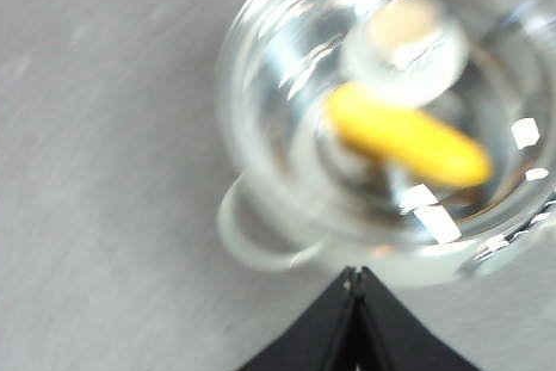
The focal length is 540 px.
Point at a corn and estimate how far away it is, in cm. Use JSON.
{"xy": [385, 130], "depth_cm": 38.8}
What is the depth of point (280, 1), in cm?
37.9
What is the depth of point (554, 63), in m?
0.372
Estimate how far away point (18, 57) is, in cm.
54.7
